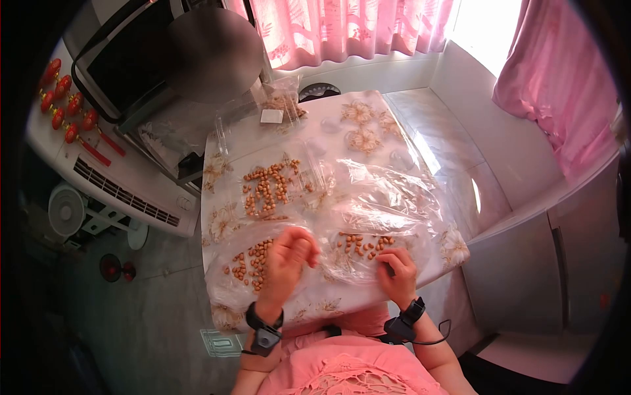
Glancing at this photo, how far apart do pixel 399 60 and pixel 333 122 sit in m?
0.911

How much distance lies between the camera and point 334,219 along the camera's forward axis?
0.379 m

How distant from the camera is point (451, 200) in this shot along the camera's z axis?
1005mm

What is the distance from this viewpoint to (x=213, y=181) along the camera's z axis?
0.523 m

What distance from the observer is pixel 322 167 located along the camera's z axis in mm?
474

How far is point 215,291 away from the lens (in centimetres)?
36.1

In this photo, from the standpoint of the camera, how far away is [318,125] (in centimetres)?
57.2

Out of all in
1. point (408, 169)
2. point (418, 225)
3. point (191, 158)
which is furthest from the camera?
point (191, 158)

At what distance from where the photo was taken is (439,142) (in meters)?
1.173

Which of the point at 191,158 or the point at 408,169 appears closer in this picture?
the point at 408,169

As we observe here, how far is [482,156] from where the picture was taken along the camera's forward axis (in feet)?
3.581

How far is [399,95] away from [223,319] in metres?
1.662

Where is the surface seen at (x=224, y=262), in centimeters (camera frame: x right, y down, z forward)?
(-20.9, 14.0, 35.7)

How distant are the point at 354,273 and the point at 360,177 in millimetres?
213

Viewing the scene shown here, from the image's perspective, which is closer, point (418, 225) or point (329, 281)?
point (418, 225)

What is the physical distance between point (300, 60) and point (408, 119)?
0.819 m

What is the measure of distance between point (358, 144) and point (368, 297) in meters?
0.390

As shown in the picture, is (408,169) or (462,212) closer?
(408,169)

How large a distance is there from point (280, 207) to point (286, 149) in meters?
0.174

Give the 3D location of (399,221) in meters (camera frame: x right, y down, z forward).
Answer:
(0.139, 0.054, 0.364)

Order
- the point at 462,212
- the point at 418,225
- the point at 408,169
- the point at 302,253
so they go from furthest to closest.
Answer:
the point at 462,212
the point at 408,169
the point at 418,225
the point at 302,253

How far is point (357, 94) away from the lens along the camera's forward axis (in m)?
0.615

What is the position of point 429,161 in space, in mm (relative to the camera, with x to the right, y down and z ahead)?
(1070, -334, 1883)
